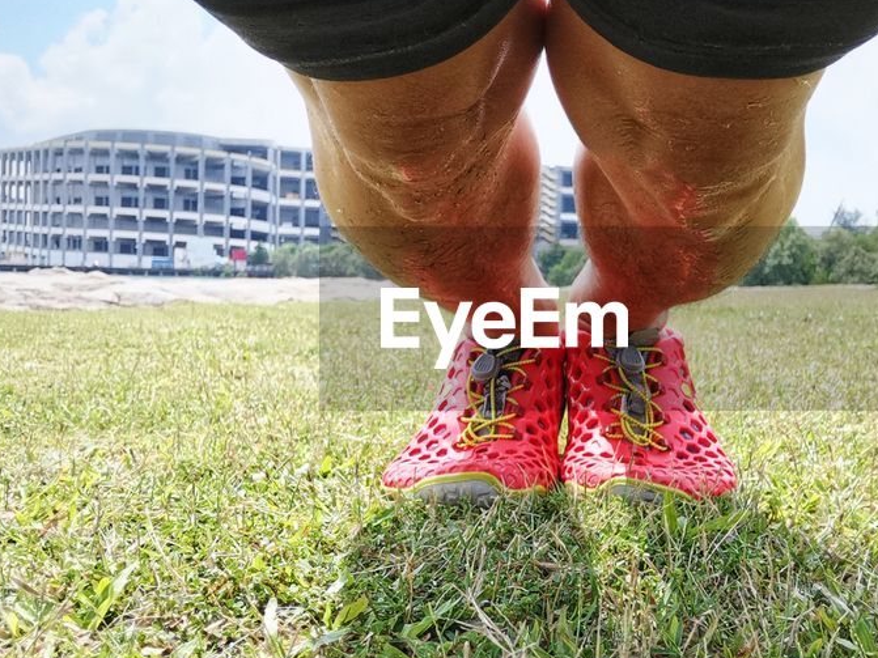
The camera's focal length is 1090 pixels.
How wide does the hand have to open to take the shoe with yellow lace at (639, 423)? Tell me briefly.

My estimate is 9.5 cm.

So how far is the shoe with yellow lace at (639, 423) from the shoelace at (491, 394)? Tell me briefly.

roughly 8.7 cm

